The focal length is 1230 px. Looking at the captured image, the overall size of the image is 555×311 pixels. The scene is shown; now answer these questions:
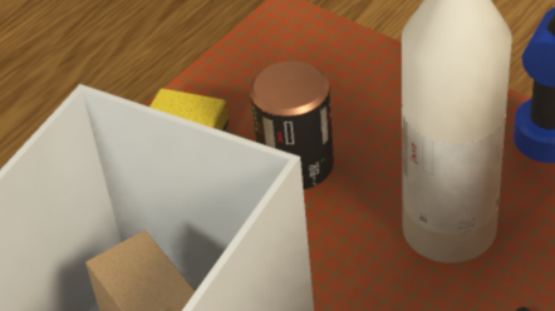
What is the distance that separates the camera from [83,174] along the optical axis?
1034mm

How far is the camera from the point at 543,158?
119.0 cm

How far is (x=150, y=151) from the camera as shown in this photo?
1.004m

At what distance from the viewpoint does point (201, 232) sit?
104.9 cm

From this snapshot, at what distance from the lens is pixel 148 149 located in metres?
1.003

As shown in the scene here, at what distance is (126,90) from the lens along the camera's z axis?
88.24 inches

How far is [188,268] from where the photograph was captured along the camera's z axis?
1100mm

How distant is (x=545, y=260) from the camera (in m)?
1.114

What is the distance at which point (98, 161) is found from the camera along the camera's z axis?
1.049m
